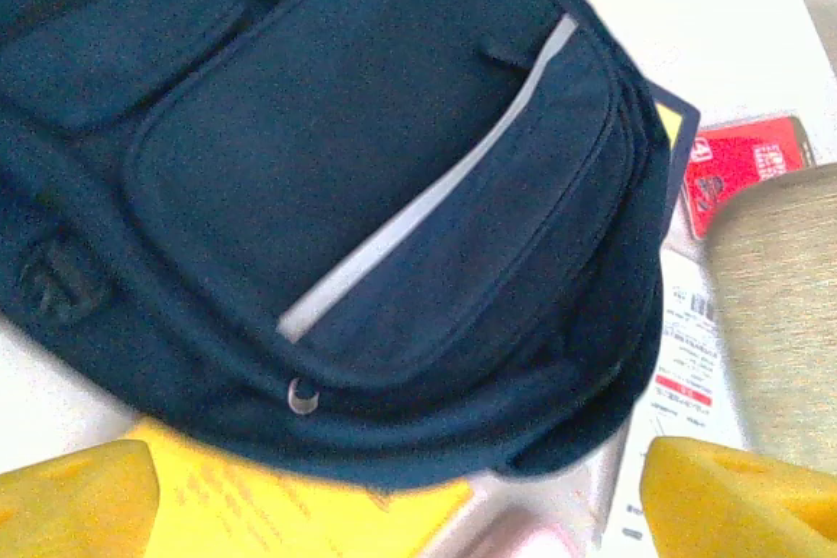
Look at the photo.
Prompt: If the yellow booklet at (252, 532) were knocked straight sideways toward the closer of the photo's left and right edges, which edge would it head for, left or right?
Response: Left.

Prompt: If you counted objects on each side of the photo's vertical midline, which side's count, left or right, would include the yellow booklet at (252, 532)?
Response: Left.

